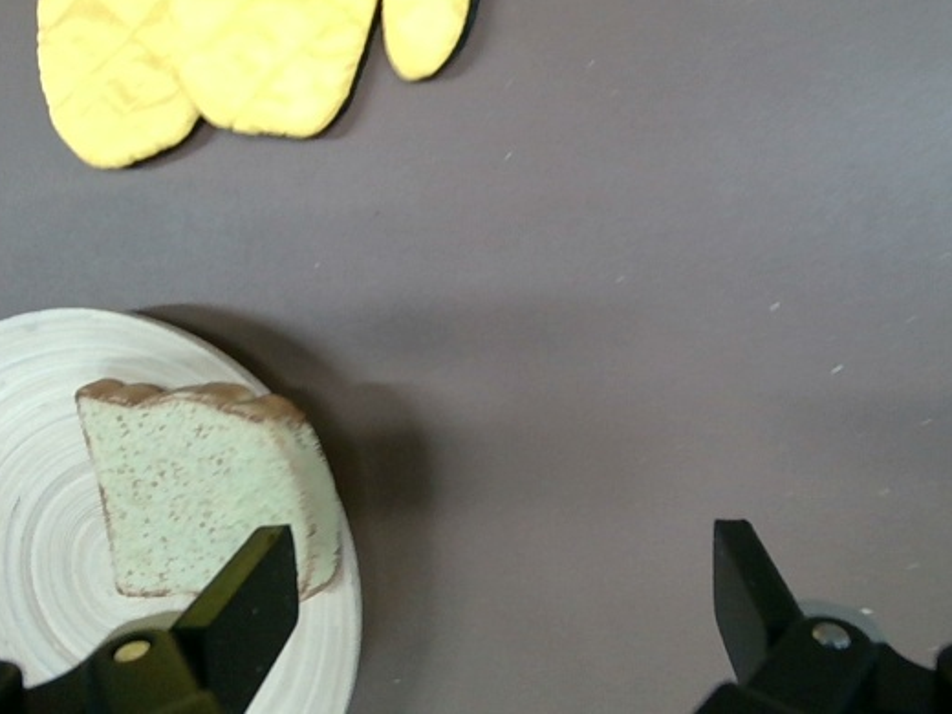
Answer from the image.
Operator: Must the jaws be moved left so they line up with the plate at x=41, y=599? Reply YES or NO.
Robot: YES.
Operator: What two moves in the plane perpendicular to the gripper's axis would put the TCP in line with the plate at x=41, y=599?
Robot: Left 279 mm; down 151 mm.
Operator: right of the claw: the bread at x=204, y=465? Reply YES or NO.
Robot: NO.
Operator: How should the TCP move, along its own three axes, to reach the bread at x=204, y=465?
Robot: Left 152 mm; down 49 mm; forward 166 mm.
